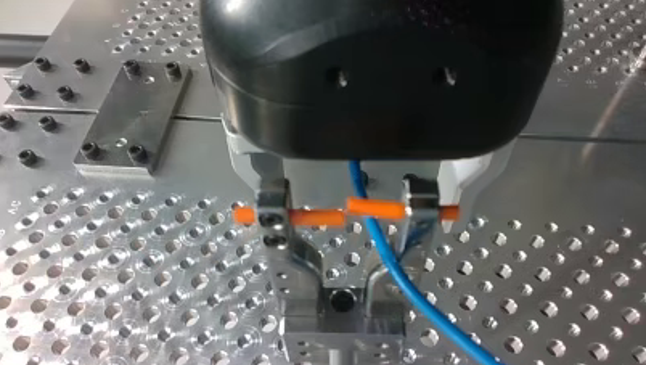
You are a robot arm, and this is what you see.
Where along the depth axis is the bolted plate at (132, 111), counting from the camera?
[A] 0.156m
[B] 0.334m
[B]
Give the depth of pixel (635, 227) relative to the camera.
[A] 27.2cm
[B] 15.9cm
[A]
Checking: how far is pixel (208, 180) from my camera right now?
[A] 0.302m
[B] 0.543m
[A]
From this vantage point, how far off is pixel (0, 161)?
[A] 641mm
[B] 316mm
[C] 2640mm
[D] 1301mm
[B]
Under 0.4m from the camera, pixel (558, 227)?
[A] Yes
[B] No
[A]
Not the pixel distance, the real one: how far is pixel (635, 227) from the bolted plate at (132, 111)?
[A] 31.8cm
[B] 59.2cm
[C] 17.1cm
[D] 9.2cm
[A]
